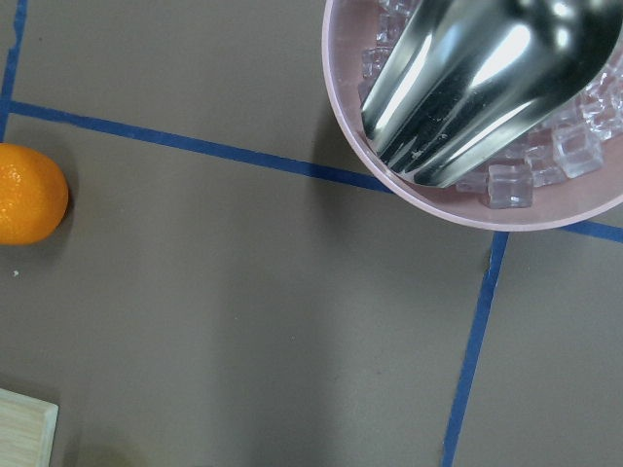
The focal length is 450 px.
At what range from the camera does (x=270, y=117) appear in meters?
0.343

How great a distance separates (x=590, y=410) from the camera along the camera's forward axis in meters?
0.328

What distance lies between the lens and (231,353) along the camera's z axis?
0.354 metres

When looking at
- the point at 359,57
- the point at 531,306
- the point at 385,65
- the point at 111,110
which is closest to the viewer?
the point at 385,65

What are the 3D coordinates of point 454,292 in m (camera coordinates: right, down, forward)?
(0.105, 0.045, 0.334)

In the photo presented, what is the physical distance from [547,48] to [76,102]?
336mm

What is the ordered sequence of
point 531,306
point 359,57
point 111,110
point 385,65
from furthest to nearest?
1. point 111,110
2. point 531,306
3. point 359,57
4. point 385,65

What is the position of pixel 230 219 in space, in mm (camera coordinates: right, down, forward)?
(-64, -10, 350)

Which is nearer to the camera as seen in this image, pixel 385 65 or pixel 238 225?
pixel 385 65

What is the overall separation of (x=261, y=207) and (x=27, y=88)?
0.705 ft

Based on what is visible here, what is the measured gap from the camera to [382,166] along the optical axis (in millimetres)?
262

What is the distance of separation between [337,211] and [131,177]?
0.541 ft

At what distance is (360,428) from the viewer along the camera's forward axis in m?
0.346

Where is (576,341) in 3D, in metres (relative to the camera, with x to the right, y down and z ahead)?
(0.192, 0.080, 0.327)

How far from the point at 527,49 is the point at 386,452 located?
29.3 cm

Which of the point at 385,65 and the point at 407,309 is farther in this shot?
the point at 407,309

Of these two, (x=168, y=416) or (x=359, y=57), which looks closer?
(x=359, y=57)

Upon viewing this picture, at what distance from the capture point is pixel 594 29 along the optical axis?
23.2cm

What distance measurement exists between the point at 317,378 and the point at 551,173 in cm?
21.9

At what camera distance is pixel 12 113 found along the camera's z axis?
0.365 m

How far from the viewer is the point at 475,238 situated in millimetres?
331

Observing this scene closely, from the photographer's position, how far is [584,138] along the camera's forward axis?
10.78 inches

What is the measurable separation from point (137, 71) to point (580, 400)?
16.41 inches
